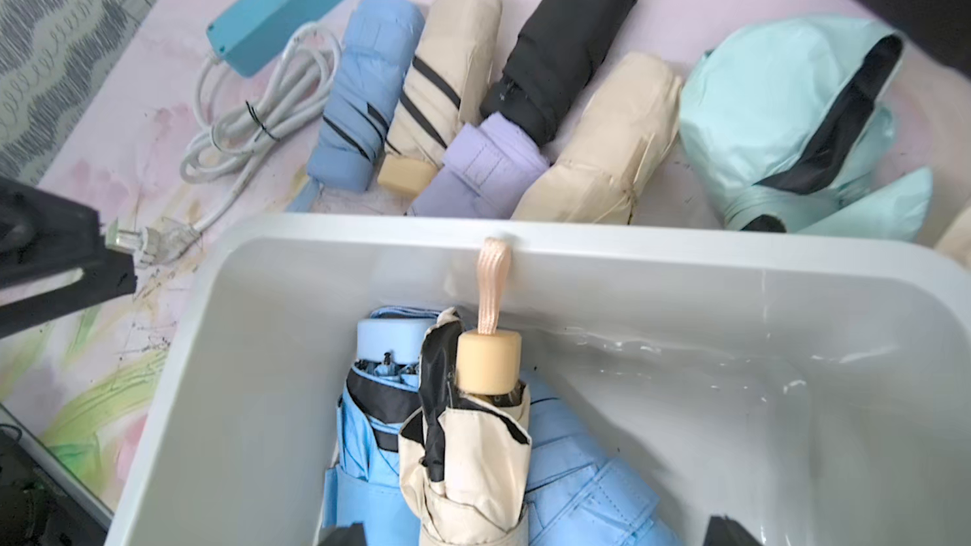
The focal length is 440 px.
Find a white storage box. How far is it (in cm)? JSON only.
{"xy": [768, 382], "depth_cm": 25.7}
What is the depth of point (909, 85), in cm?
28.8
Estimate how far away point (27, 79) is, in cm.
48.6
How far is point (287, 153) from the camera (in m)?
0.41
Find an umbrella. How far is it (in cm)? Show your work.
Position in the image: (611, 156)
Edges: (574, 130), (647, 181)
Apparent size = sqrt((647 - 574)^2 + (181 - 130)^2) = 89 px
Real size ≈ 5.5 cm
Distance from the camera = focal length * real size / apparent size = 440 * 5.5 / 89 = 27.2 cm
